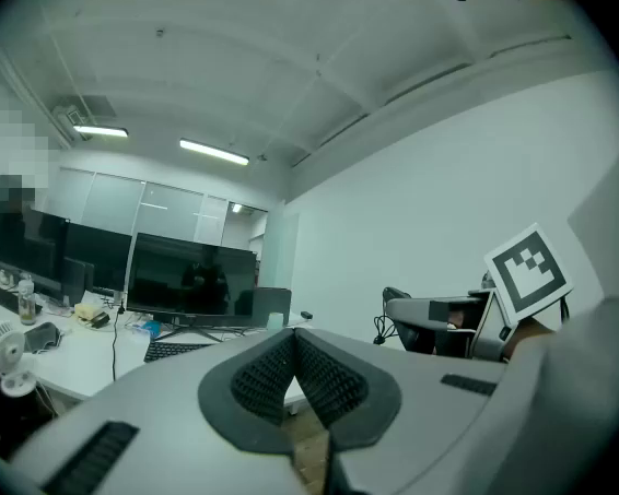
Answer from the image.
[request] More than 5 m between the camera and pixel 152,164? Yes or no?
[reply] No
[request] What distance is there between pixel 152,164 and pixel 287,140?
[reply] 3.08 m
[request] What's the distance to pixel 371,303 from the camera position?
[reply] 1.75 m
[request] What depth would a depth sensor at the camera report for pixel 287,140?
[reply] 3.20 m
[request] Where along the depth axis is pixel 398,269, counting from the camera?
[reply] 1.60 m
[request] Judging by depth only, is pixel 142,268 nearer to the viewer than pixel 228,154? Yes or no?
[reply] Yes
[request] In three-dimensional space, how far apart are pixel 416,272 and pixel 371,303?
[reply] 0.59 m
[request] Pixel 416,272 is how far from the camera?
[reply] 1.44 m
